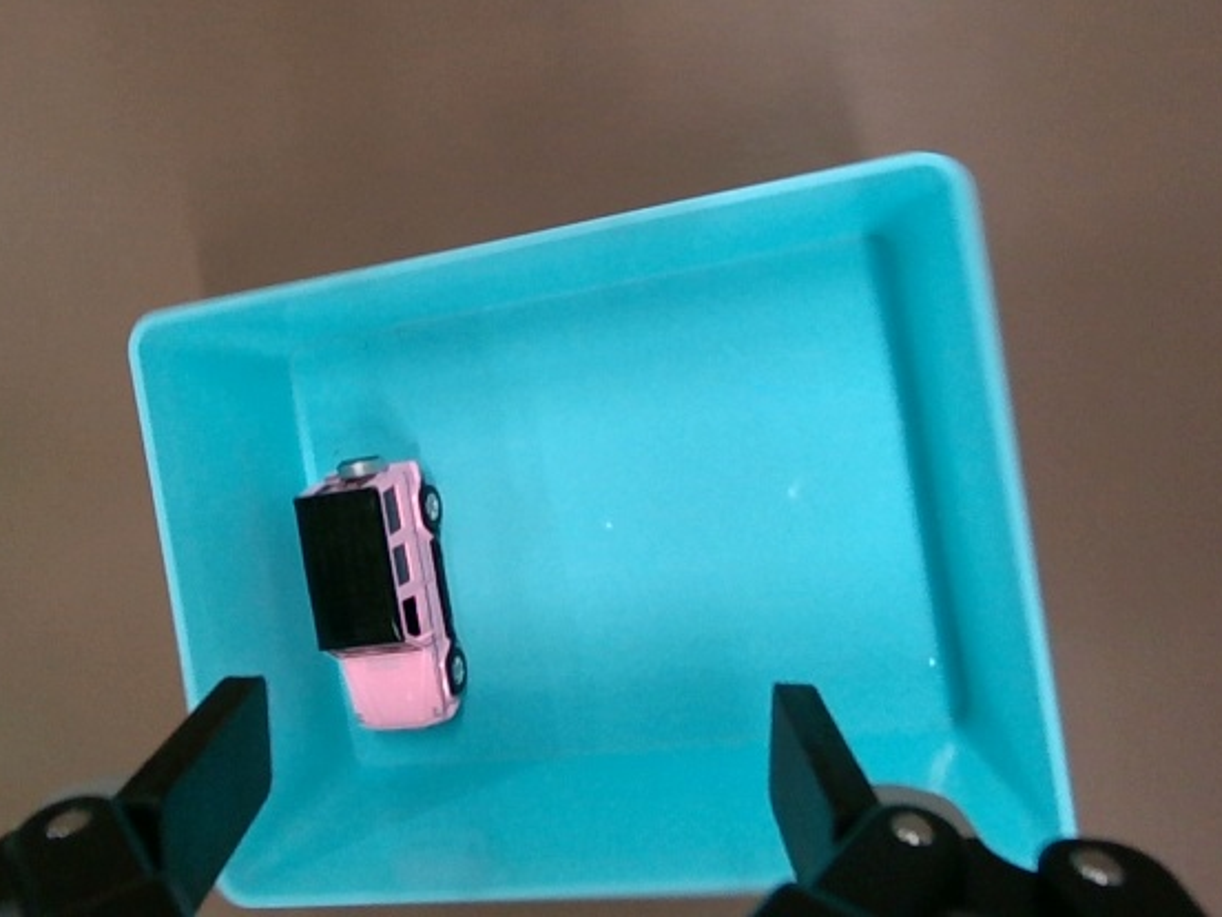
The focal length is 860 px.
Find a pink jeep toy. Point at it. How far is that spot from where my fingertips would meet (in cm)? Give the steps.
Where the fingertips would meet: at (526, 701), depth ≈ 16.4 cm
Pink jeep toy: at (368, 523), depth ≈ 37.5 cm
Ahead = object depth − fingertip depth = 37.5 − 16.4 = 21.1 cm
Right of the fingertips ≈ -8.3 cm
Down from the fingertips ≈ -0.1 cm
Straight-line distance = √(ahead² + right² + down²) = √(21.1² + (-8.3)² + (-0.1)²) = 22.7 cm
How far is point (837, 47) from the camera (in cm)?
37.5
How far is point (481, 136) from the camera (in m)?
0.409
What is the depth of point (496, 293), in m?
0.388
